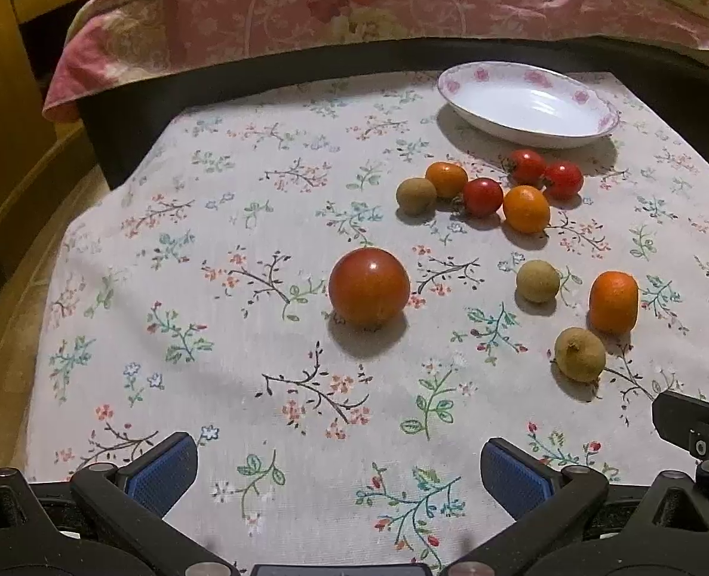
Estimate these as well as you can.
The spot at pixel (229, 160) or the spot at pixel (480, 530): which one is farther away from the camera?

The spot at pixel (229, 160)

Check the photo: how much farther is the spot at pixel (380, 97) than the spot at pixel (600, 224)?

159 mm

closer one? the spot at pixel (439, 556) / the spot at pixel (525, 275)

The spot at pixel (439, 556)

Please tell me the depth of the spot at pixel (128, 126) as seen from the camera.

480 mm

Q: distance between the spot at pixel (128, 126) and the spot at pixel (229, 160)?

211 mm

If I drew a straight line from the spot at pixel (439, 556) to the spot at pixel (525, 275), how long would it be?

160 mm

